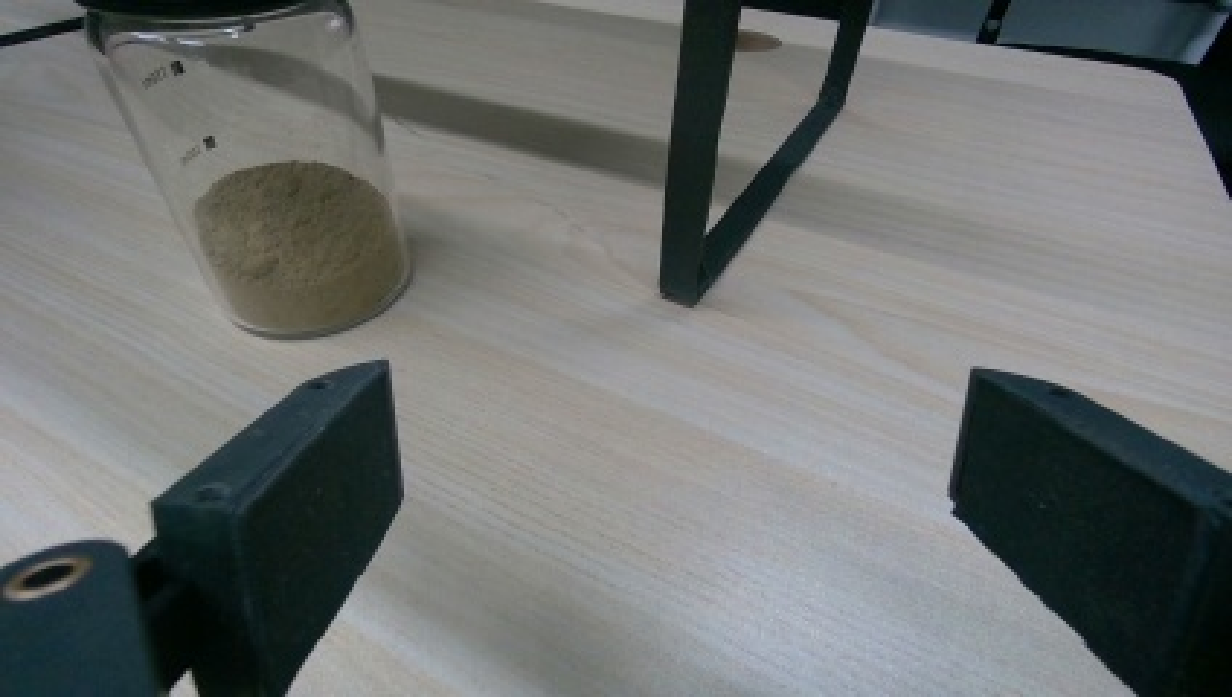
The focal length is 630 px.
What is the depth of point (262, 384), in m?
0.098
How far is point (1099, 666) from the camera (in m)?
0.070
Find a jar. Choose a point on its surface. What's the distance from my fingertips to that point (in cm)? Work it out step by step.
Where the fingertips would meet: at (664, 384), depth ≈ 11.2 cm
Jar: at (236, 76), depth ≈ 8.1 cm
Ahead = object depth − fingertip depth = 8.1 − 11.2 = -3.1 cm
Right of the fingertips ≈ -5.8 cm
Down from the fingertips ≈ -4.2 cm
Total distance = √(ahead² + right² + down²) = √((-3.1)² + (-5.8)² + (-4.2)²) = 7.8 cm
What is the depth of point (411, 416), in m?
0.094
